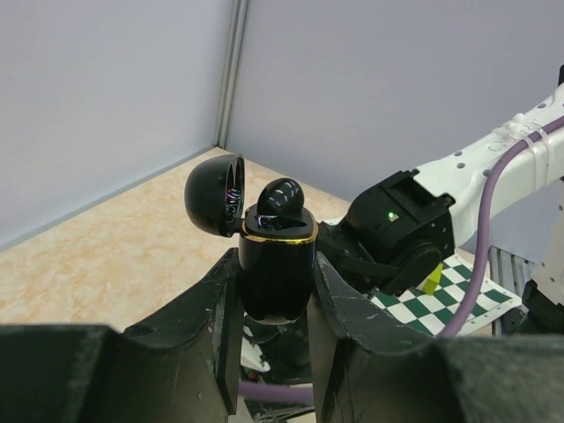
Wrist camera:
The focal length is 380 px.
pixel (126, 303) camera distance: 0.520 metres
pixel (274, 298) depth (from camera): 0.108 metres
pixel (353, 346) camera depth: 0.061 metres
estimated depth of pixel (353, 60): 0.834 metres
